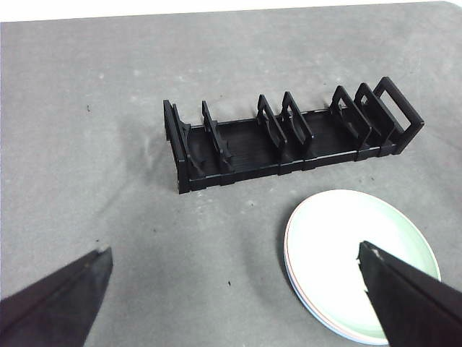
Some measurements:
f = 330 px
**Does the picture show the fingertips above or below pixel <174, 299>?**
above

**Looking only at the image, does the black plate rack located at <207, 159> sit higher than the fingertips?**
yes

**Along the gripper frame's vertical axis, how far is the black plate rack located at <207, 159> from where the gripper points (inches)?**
3.6 in down

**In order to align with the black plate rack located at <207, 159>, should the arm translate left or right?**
left

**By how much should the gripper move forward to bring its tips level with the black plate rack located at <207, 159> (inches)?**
15.5 in

